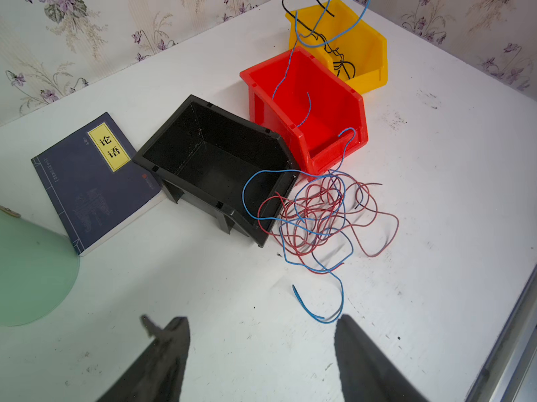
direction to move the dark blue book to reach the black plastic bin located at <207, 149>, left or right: right
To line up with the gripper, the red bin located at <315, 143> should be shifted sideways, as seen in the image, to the left.
